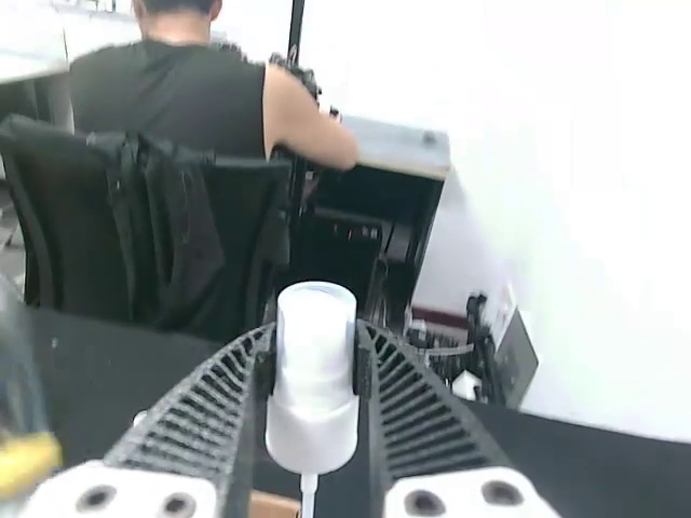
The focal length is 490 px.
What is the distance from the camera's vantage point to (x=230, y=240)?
0.865 meters

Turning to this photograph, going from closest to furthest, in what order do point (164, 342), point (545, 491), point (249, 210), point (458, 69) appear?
point (545, 491), point (164, 342), point (249, 210), point (458, 69)

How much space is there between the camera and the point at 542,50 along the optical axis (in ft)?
5.322

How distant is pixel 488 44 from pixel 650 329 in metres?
1.208

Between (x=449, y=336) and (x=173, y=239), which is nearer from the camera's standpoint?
(x=173, y=239)

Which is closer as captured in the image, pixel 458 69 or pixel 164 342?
pixel 164 342

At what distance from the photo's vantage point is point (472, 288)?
198.5 centimetres

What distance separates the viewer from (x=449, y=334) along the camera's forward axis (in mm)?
2025

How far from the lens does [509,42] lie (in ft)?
5.391

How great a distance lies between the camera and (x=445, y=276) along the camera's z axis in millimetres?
2072

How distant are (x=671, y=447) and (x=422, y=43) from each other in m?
1.502

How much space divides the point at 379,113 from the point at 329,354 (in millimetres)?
1835

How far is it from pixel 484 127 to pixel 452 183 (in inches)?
9.38

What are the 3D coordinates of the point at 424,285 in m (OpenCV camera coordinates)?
(0.374, 0.137, 2.125)

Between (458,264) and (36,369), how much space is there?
65.38 inches

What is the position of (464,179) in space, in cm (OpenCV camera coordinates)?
(48.2, -28.4, 187.7)

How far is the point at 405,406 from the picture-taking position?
97mm

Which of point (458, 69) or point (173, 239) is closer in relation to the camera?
point (173, 239)

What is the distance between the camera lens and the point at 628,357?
33.06 inches

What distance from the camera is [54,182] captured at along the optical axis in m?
0.782

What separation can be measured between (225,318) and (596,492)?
65.6 cm

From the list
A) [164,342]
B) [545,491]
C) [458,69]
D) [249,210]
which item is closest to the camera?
[545,491]

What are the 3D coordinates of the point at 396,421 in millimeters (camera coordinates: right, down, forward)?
(11, 32, 94)
